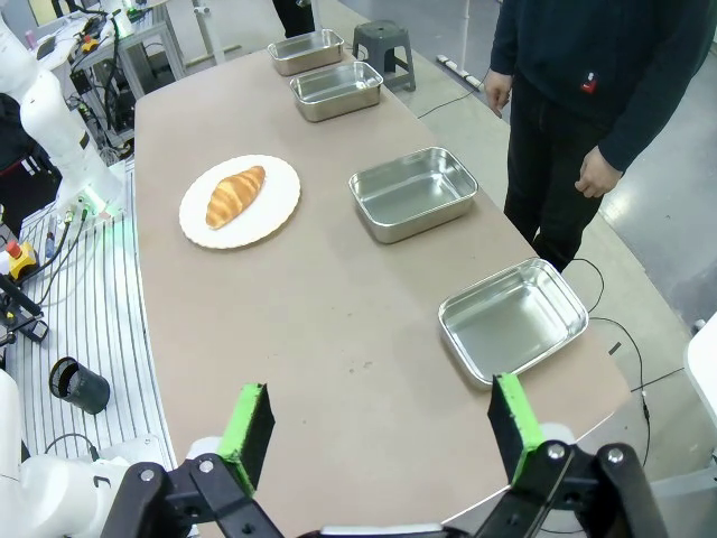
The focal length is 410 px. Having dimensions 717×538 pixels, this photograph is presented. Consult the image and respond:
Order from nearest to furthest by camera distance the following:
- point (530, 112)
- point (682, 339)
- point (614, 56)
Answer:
point (614, 56)
point (530, 112)
point (682, 339)

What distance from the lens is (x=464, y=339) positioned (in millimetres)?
523

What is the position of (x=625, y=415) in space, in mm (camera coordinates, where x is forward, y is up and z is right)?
(1206, -510, 982)

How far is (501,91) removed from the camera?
3.060 ft

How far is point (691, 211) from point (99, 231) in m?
2.686

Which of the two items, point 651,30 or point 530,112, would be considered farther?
point 530,112

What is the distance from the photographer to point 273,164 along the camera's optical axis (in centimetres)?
72.3

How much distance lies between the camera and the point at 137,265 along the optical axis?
824 mm

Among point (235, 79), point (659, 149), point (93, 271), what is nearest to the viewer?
point (93, 271)

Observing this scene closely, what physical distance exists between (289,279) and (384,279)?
0.461ft

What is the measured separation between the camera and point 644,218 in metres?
1.701

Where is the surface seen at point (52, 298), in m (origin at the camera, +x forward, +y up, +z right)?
(0.789, -0.053, -0.752)

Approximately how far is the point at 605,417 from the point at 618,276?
1.375 metres

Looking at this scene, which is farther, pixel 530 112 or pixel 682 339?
pixel 682 339

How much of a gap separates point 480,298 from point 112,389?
0.681 meters

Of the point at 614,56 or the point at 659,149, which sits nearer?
the point at 614,56

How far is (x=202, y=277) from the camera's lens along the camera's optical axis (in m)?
0.609

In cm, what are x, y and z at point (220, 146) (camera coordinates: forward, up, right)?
(79.0, 27.5, -29.3)

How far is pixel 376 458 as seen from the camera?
1.467 ft

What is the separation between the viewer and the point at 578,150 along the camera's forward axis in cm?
80.8

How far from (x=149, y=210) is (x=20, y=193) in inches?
66.42

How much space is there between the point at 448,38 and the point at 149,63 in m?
2.211

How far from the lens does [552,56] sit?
673 millimetres
